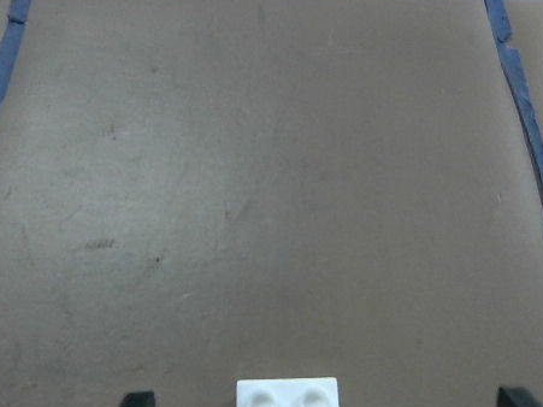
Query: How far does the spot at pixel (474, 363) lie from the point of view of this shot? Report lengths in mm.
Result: 199 mm
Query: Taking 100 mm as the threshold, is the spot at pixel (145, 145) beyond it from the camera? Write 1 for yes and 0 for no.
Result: 1
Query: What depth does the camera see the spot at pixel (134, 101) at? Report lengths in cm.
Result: 25.4 cm
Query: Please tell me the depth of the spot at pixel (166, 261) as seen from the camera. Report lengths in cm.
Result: 21.7 cm
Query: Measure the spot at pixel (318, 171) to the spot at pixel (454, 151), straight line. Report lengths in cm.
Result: 6.1 cm
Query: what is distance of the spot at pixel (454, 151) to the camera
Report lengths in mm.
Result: 242 mm
